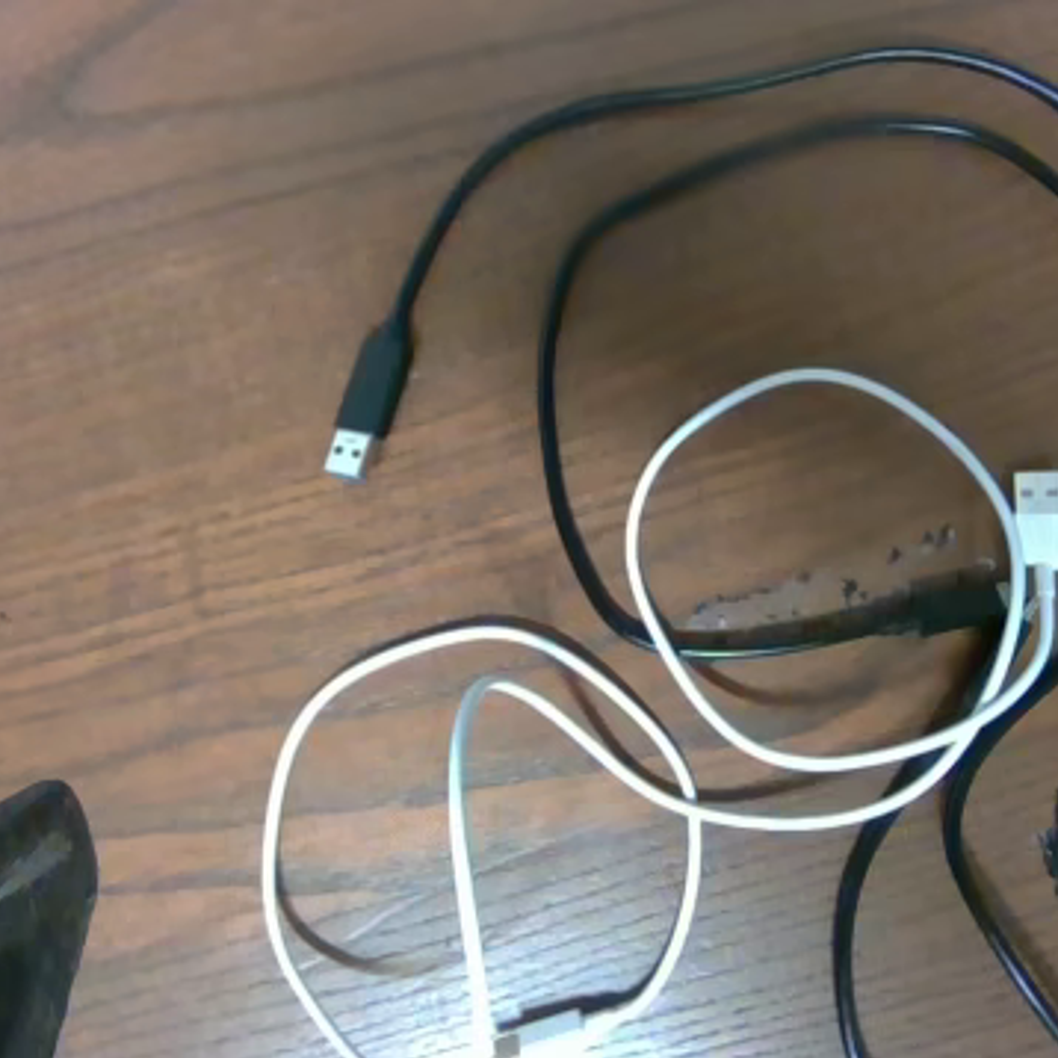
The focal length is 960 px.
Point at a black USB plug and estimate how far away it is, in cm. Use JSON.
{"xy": [367, 409], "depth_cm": 26.2}
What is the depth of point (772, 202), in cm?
26.9
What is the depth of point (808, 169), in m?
0.270
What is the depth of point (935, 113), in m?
0.269
